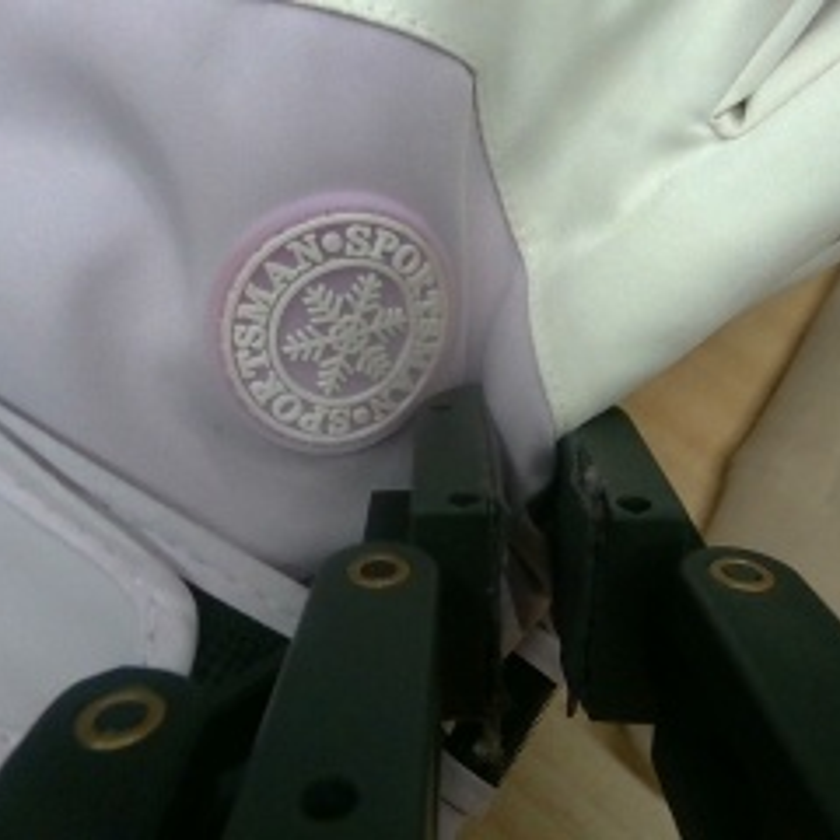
The round snowflake badge lies at roughly 3.5 inches from the camera.
To grasp the round snowflake badge, the gripper must open about 1.1 inches.
